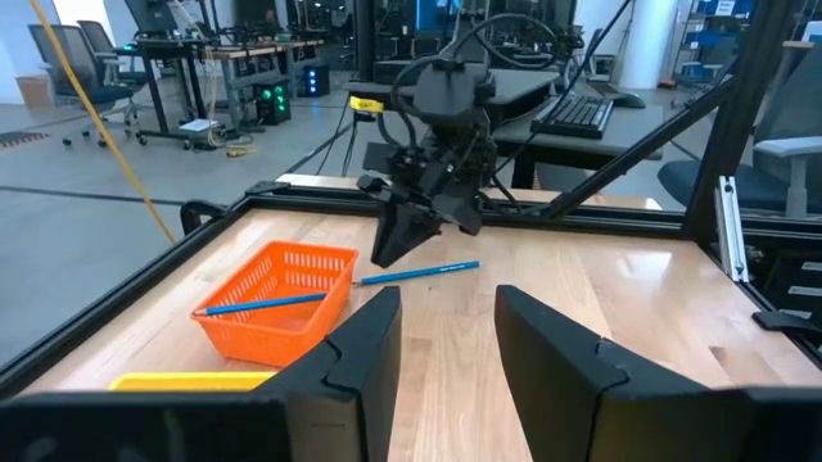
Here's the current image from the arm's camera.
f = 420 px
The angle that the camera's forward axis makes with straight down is 62°.
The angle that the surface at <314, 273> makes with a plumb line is 13°.
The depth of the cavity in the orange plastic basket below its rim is 2.2 in.
